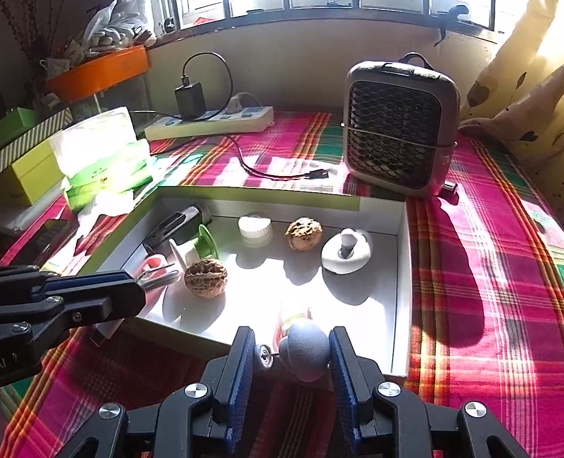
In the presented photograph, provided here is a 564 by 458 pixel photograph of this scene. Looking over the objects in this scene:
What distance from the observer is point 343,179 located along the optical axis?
0.322 meters

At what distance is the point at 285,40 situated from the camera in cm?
51.9

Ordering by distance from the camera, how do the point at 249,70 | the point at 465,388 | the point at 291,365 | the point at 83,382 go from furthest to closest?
1. the point at 249,70
2. the point at 83,382
3. the point at 465,388
4. the point at 291,365

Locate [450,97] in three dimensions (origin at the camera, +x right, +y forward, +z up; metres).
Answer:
(0.145, 0.207, 0.120)

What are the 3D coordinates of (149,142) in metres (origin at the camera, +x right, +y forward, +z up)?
(-0.263, 0.528, 0.179)

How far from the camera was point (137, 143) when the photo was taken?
0.373 m

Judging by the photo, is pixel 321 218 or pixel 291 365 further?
pixel 321 218

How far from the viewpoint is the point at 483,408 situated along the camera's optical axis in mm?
56

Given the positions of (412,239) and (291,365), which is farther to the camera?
(412,239)

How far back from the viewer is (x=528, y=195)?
0.286 metres

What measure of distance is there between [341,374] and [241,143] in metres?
0.404

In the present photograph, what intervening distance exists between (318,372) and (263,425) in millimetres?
69

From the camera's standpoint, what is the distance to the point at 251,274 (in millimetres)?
222

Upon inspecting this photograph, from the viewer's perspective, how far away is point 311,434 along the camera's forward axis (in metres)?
0.127

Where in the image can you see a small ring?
[305, 356]

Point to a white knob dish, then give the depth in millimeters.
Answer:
(346, 251), 202 millimeters

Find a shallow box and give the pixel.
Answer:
[402,275]

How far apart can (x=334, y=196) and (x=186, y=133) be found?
377 millimetres

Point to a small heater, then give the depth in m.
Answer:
[400,128], 0.246 m

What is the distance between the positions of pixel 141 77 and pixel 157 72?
0.142ft

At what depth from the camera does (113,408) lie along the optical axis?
0.060 meters
